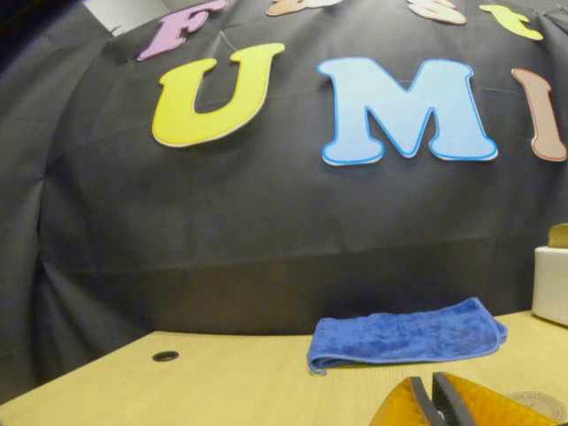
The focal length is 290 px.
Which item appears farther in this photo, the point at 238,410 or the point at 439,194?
the point at 439,194

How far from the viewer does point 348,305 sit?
0.541m

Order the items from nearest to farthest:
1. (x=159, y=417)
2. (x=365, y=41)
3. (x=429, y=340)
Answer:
1. (x=159, y=417)
2. (x=429, y=340)
3. (x=365, y=41)

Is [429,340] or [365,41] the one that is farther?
[365,41]

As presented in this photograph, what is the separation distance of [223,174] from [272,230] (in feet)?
0.595

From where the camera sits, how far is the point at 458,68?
0.538 meters

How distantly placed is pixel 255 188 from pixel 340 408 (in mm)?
483

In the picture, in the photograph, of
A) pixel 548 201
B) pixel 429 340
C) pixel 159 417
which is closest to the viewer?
pixel 159 417

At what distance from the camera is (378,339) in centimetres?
40.8

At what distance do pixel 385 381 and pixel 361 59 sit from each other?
2.566ft

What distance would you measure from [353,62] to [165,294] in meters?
0.787

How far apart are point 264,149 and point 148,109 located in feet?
1.287

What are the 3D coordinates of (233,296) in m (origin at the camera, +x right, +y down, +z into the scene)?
(-0.119, 0.202, 0.592)

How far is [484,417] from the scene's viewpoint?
56mm

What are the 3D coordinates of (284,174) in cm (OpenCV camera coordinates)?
(-0.1, -9.1, 58.9)

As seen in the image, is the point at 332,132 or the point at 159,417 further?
the point at 332,132

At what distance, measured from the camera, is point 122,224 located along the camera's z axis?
25.21 inches

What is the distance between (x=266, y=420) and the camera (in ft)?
0.825

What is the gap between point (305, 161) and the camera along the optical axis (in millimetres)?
584

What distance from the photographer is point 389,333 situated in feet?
1.424

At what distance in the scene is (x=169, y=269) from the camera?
62.1 cm

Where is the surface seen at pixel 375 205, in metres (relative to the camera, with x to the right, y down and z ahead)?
(0.182, -0.019, 0.543)

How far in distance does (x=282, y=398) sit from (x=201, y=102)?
717mm
